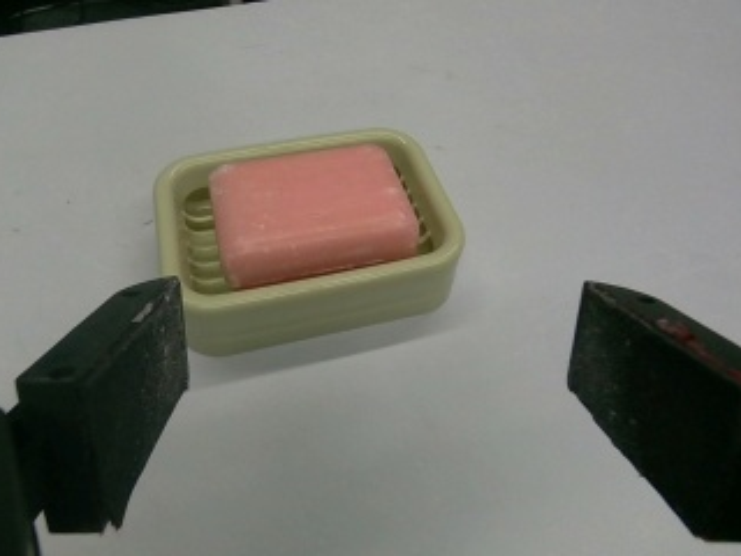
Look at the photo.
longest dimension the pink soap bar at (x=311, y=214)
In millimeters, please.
76 mm, roughly.
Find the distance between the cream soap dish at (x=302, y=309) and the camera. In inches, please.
7.6 in, roughly.
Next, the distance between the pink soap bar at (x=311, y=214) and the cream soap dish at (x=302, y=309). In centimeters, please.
My estimate is 3.7 cm.
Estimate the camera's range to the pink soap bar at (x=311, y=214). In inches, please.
I'd say 7.5 in.
